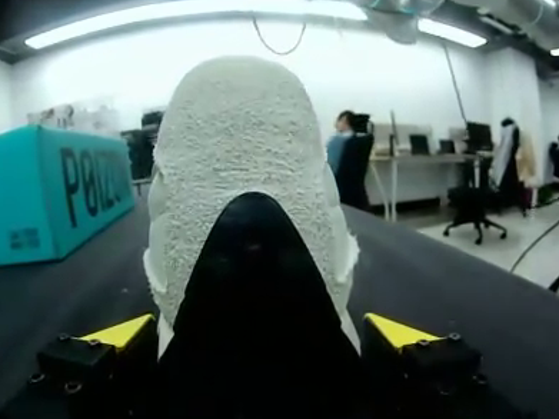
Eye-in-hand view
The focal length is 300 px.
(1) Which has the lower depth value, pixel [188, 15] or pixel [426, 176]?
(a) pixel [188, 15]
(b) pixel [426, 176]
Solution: a
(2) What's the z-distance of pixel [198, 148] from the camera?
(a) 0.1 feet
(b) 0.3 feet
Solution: b
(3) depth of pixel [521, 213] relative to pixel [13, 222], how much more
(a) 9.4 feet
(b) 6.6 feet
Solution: a
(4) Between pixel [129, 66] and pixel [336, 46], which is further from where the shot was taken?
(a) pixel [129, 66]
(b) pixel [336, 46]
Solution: b
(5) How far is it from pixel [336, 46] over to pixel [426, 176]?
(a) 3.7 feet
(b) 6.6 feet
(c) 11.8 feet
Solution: b
